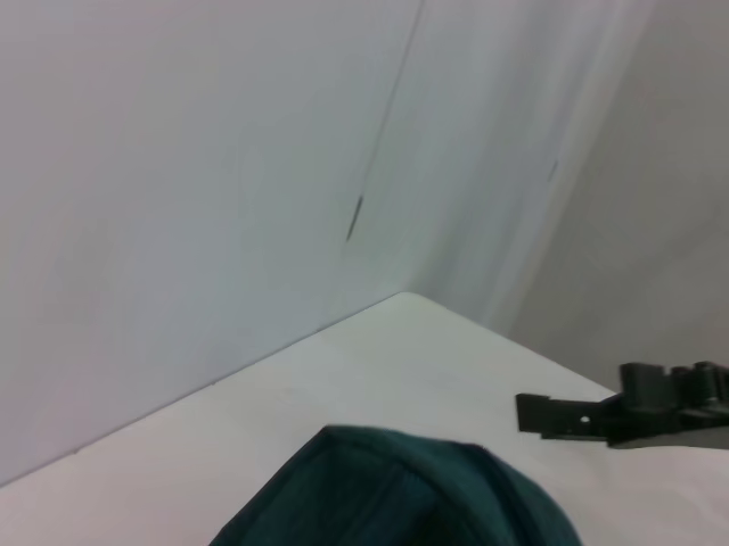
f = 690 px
The distance from the camera to point (220, 107) is forty centimetres.
Point (228, 105) is at a depth of forty centimetres.
From the camera's viewpoint, the closer of point (563, 143) and point (582, 346) is point (563, 143).
Measured point to point, point (641, 148) and point (563, 143) are thirty-eight centimetres apart.
